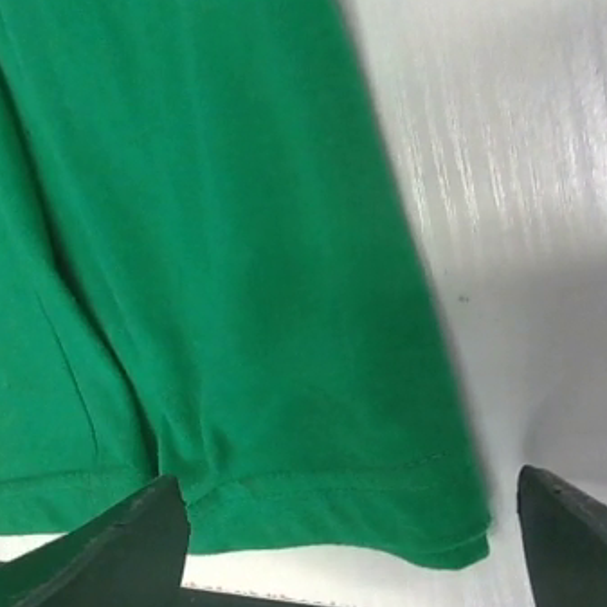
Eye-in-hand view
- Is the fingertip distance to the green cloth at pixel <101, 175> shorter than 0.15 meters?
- Yes
